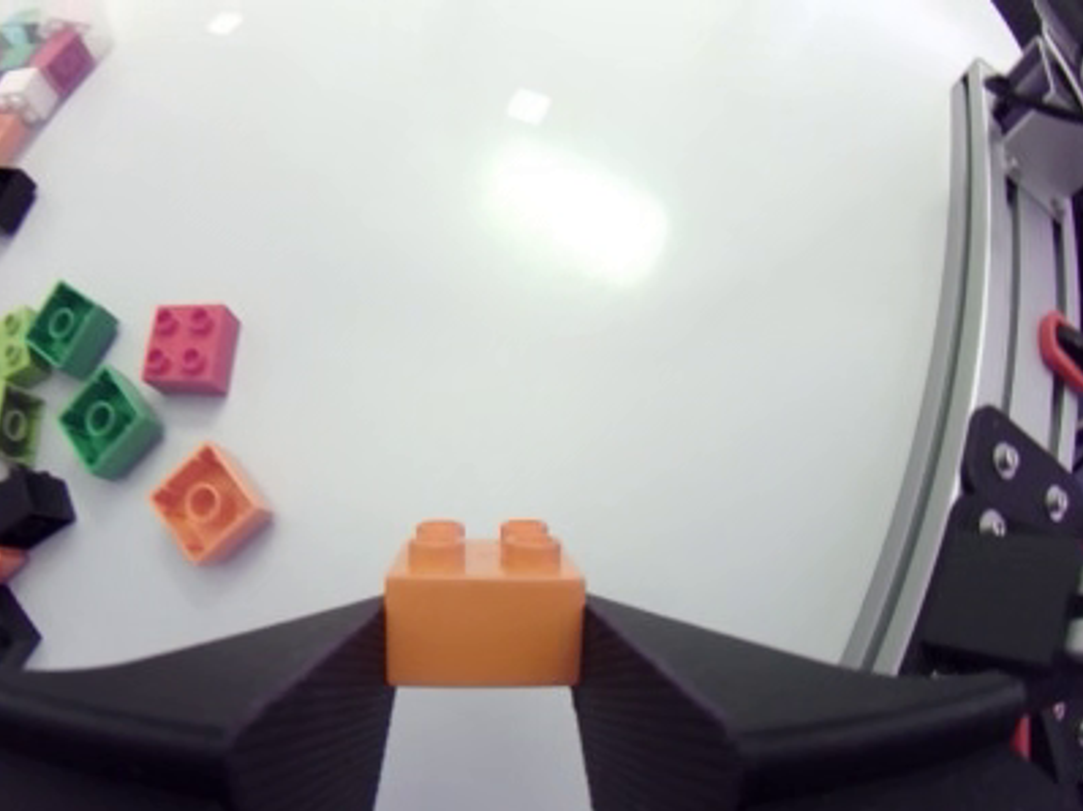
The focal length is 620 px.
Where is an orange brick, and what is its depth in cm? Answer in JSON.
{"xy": [488, 597], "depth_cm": 9.3}
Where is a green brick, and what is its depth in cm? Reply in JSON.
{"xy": [112, 425], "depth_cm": 20.4}
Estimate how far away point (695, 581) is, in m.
0.213
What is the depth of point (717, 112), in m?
0.262
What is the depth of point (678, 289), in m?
0.238
